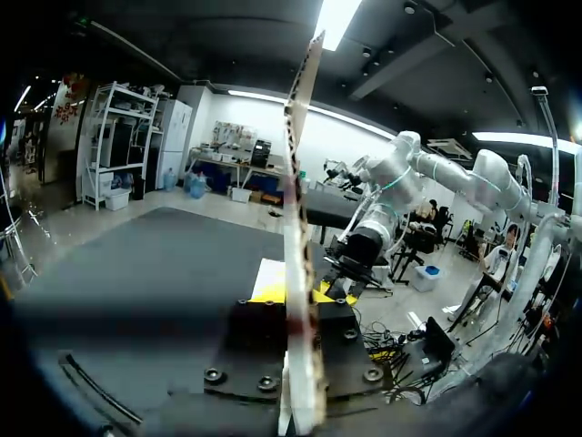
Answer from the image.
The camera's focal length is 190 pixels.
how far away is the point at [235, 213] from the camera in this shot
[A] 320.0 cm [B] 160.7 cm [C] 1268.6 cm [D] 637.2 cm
A
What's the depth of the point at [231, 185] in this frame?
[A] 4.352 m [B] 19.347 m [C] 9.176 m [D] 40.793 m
A
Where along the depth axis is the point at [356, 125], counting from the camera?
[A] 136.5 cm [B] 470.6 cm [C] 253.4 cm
B
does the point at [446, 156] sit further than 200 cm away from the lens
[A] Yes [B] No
A
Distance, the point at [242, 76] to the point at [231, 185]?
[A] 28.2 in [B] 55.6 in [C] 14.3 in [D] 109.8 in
D
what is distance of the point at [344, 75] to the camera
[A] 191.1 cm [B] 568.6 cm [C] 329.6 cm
C
